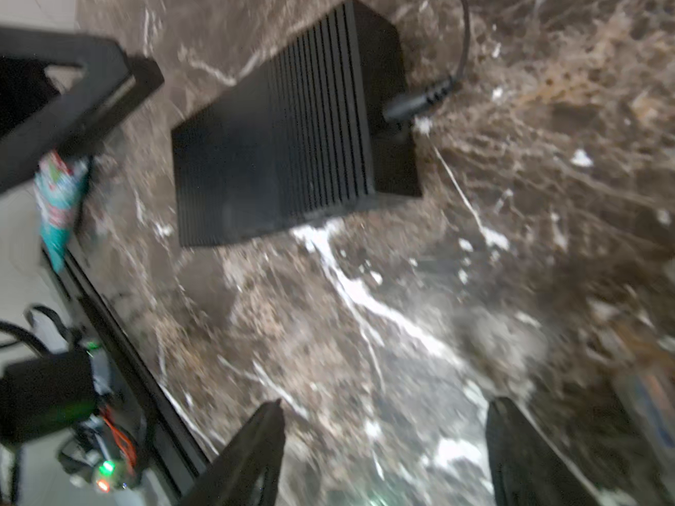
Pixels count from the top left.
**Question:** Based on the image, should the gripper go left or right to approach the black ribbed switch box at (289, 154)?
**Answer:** Left.

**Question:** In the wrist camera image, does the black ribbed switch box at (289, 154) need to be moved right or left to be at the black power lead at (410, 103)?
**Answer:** Right.

